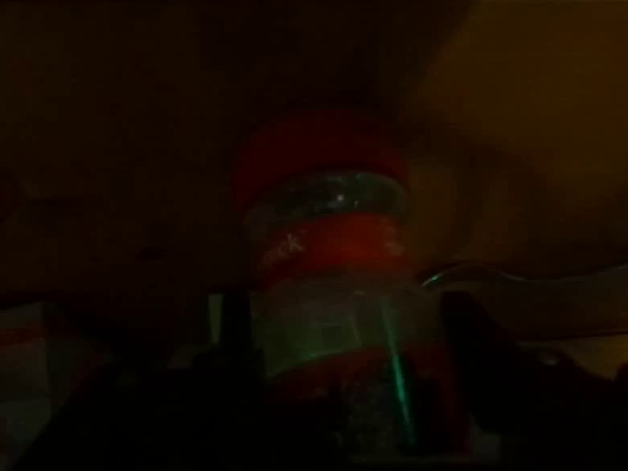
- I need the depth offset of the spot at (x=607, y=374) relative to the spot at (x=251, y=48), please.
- 30.6cm
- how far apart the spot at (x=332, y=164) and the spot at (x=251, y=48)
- 3.6cm
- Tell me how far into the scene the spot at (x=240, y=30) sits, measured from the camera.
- 14.0cm
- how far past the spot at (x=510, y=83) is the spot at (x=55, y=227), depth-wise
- 2.9cm
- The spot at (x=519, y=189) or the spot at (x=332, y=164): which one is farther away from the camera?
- The spot at (x=519, y=189)
